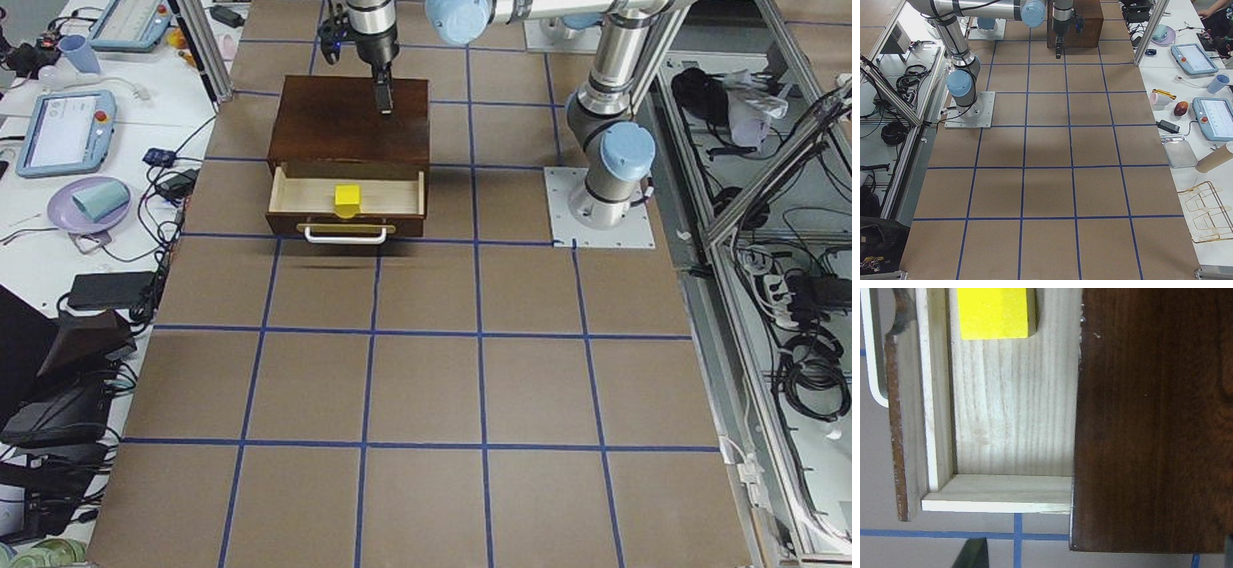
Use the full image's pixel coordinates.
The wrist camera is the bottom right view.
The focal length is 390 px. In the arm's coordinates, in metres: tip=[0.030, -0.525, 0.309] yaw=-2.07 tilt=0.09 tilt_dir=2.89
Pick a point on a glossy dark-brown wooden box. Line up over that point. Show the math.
Glossy dark-brown wooden box: pixel (1205, 370)
Going straight down, the gripper lands at: (1090, 462)
Offset right in the picture ≈ 0.075 m
Offset up in the picture ≈ 0.059 m
Picture right, in the arm's axes = (cos(yaw), sin(yaw)) = (cos(-2.07), sin(-2.07)) = (-0.479, -0.878)
Picture up, in the arm's axes = (-sin(yaw), cos(yaw)) = (0.878, -0.479)
Move = offset right * picture right + offset up * picture up = 0.075 * (-0.479, -0.878) + 0.059 * (0.878, -0.479) = (0.016, -0.094) m
New position = tip + move = (0.030, -0.525) + (0.016, -0.094) = (0.046, -0.619) m
Length of the move = sqrt(0.016^2 + (-0.094)^2) = 0.095 m
Already lined up (within 0.02 m)? 0.095 >= 0.02, so no
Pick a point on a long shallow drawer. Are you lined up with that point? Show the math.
Long shallow drawer: pixel (1014, 421)
Going straight down, the gripper lands at: (1090, 462)
Offset right in the picture ≈ -0.062 m
Offset up in the picture ≈ 0.008 m
Picture right, in the arm's axes = (cos(yaw), sin(yaw)) = (cos(-2.07), sin(-2.07)) = (-0.479, -0.878)
Picture up, in the arm's axes = (-sin(yaw), cos(yaw)) = (0.878, -0.479)
Move = offset right * picture right + offset up * picture up = -0.062 * (-0.479, -0.878) + 0.008 * (0.878, -0.479) = (0.037, 0.051) m
New position = tip + move = (0.030, -0.525) + (0.037, 0.051) = (0.067, -0.474) m
Length of the move = sqrt(0.037^2 + 0.051^2) = 0.063 m
Lined up (within 0.02 m)? 0.063 >= 0.02, so no
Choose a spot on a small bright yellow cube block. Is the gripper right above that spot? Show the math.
Small bright yellow cube block: pixel (994, 301)
Going straight down, the gripper lands at: (1090, 462)
Offset right in the picture ≈ -0.063 m
Offset up in the picture ≈ 0.108 m
Picture right, in the arm's axes = (cos(yaw), sin(yaw)) = (cos(-2.07), sin(-2.07)) = (-0.479, -0.878)
Picture up, in the arm's axes = (-sin(yaw), cos(yaw)) = (0.878, -0.479)
Move = offset right * picture right + offset up * picture up = -0.063 * (-0.479, -0.878) + 0.108 * (0.878, -0.479) = (0.125, 0.004) m
New position = tip + move = (0.030, -0.525) + (0.125, 0.004) = (0.155, -0.521) m
Length of the move = sqrt(0.125^2 + 0.004^2) = 0.125 m
Lined up (within 0.02 m)? 0.125 >= 0.02, so no
